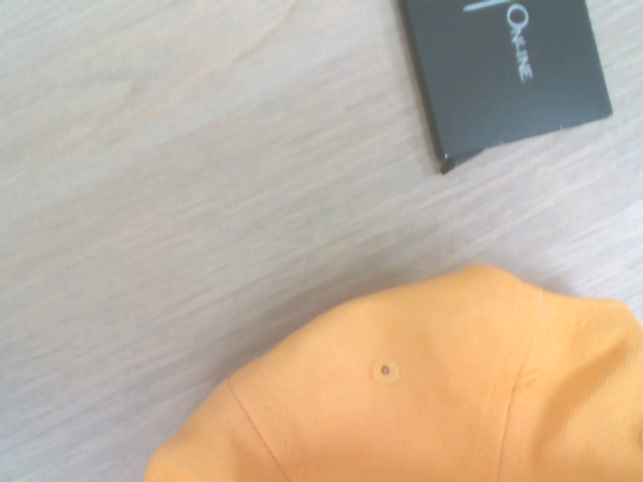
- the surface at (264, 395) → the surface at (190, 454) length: 1.0 inches
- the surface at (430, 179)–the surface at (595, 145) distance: 2.3 inches
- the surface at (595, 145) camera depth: 8.4 inches
